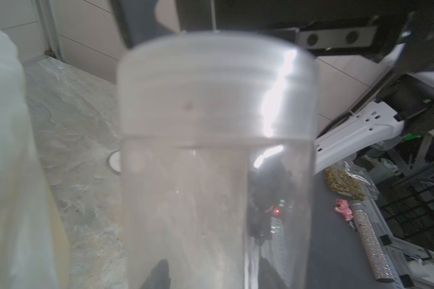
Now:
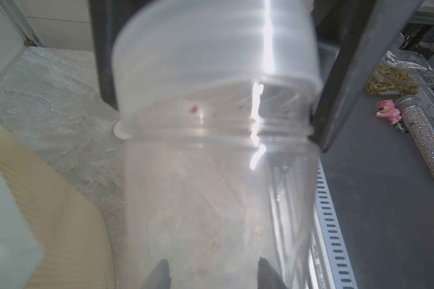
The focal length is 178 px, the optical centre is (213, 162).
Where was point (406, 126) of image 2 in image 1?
[356, 225]
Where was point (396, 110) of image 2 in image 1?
[349, 210]
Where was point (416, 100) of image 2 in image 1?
[363, 206]
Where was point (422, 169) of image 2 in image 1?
[366, 267]
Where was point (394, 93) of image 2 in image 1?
[348, 195]
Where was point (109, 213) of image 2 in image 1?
[77, 246]
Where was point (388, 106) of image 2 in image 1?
[344, 205]
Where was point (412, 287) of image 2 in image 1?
out of view
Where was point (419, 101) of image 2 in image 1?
[365, 207]
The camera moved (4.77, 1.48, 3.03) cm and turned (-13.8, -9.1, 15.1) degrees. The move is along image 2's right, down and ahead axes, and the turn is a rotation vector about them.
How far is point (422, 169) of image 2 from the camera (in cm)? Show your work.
In image 1: (366, 267)
Lens distortion: small, but non-square pixels can throw off triangulation
Depth ≈ 44.4 cm
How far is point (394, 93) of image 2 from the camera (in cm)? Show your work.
In image 1: (348, 195)
Lens distortion: small, but non-square pixels can throw off triangulation
Depth ≈ 53.9 cm
